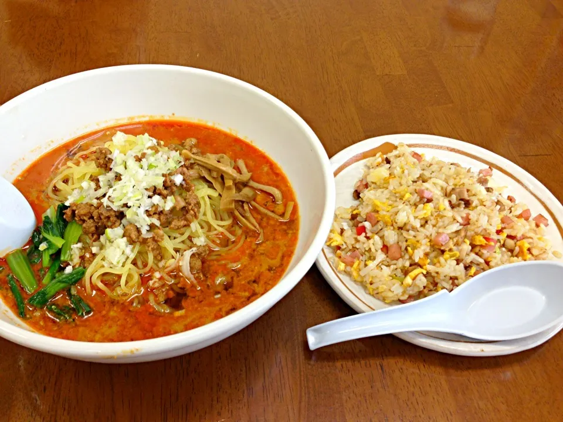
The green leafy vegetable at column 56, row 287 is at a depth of 352 millimetres.
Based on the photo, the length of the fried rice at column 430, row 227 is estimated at 153 millimetres.
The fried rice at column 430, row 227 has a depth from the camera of 396 millimetres.
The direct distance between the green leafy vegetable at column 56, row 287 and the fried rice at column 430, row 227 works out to 252 millimetres.
